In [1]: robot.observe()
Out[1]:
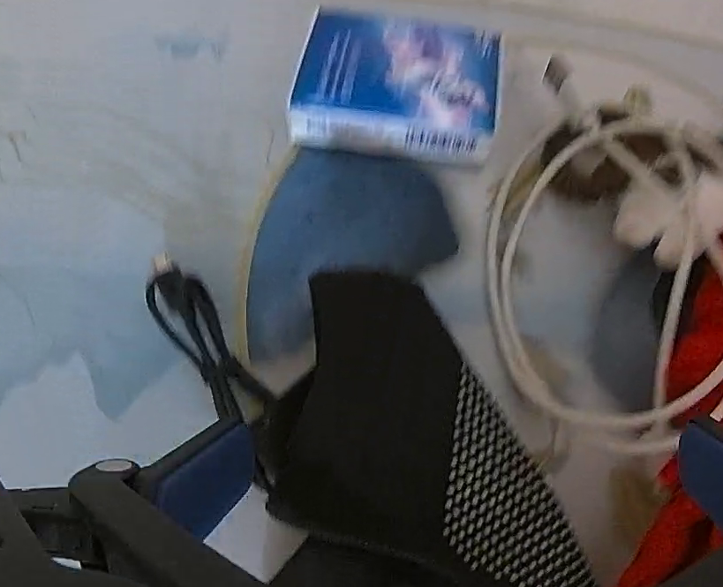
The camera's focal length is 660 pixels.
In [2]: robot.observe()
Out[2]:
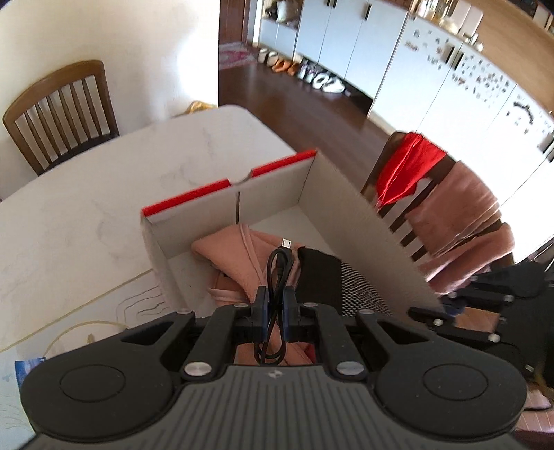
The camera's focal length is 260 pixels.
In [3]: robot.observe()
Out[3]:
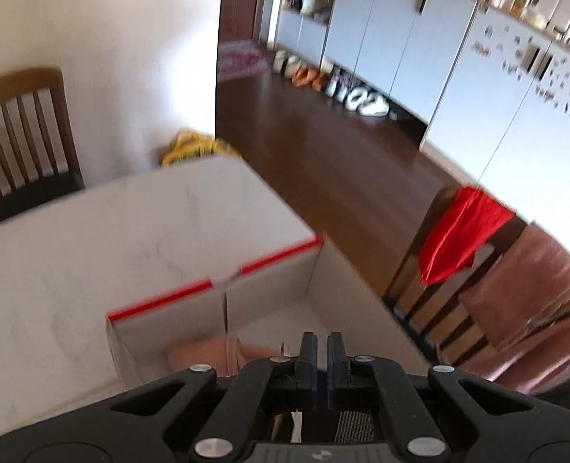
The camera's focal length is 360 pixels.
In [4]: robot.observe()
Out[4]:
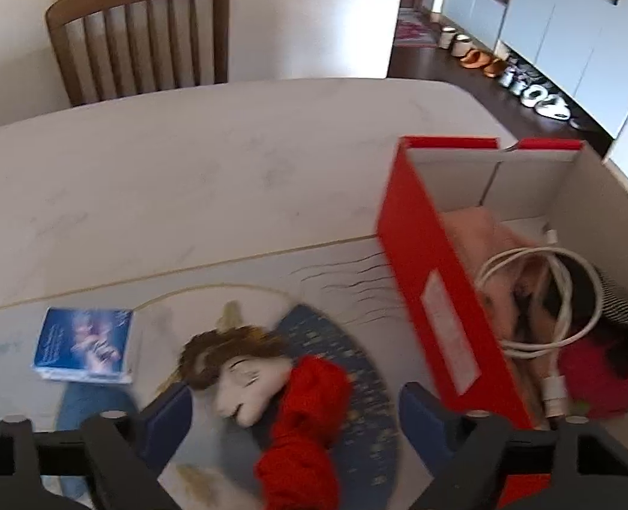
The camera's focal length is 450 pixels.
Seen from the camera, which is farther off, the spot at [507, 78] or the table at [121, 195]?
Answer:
The spot at [507, 78]
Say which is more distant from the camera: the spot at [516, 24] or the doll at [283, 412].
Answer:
The spot at [516, 24]
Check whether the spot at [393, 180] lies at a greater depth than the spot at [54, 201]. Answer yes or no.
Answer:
No
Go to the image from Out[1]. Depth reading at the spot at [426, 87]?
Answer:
0.227 metres
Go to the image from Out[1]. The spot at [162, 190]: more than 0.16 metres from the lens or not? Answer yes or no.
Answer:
Yes
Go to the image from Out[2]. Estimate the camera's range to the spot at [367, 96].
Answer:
1.909 metres
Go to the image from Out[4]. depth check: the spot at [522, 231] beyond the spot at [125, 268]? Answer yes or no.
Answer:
Yes
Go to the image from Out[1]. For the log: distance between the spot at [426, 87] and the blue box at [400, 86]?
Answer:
0.009 metres
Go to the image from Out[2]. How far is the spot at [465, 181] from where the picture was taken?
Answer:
0.448 metres
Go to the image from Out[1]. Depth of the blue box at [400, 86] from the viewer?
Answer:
0.226 metres
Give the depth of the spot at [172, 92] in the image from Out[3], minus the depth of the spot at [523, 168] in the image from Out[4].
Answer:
0.794 metres
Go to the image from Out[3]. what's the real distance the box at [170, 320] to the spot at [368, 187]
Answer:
1.577 metres
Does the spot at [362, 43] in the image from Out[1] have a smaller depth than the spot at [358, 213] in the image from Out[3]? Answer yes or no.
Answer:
Yes
